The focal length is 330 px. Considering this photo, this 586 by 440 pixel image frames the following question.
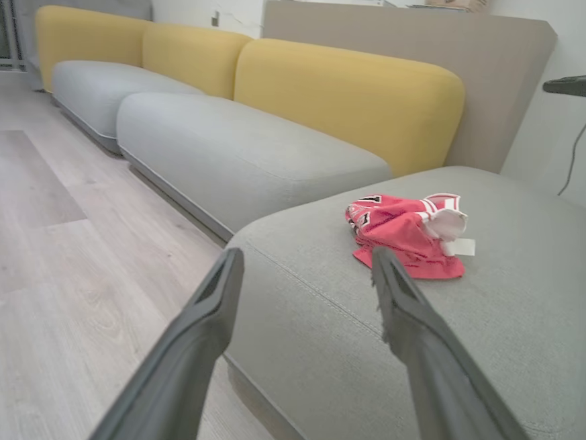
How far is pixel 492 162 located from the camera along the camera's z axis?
3.911 feet

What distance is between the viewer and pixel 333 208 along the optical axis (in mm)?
636

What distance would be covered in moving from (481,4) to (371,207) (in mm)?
1281

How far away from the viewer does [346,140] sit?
1348 mm

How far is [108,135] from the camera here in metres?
1.65

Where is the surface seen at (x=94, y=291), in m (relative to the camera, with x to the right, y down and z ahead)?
(-0.500, 0.181, 0.854)

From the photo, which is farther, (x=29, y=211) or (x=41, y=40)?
(x=41, y=40)

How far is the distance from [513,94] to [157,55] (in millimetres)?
2269

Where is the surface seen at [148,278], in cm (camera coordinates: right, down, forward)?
(-39.6, 16.0, 93.1)

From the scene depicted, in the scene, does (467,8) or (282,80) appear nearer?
(467,8)

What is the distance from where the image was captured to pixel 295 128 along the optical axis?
4.157ft

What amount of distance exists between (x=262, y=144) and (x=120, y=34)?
6.922 ft

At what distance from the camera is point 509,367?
1.138ft

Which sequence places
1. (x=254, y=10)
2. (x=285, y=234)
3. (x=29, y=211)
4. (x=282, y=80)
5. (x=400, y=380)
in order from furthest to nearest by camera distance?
1. (x=254, y=10)
2. (x=282, y=80)
3. (x=29, y=211)
4. (x=285, y=234)
5. (x=400, y=380)

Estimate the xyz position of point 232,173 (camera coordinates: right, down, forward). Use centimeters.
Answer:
(-17.4, -13.5, 96.6)

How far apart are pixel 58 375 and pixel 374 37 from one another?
1597 millimetres

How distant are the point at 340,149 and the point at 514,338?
0.83 metres

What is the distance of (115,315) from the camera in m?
0.79

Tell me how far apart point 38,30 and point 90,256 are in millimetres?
2212

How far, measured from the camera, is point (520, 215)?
0.76m

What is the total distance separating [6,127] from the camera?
1.88m

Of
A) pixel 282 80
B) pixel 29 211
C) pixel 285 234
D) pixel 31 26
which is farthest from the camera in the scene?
pixel 31 26

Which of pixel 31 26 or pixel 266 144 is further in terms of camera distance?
pixel 31 26
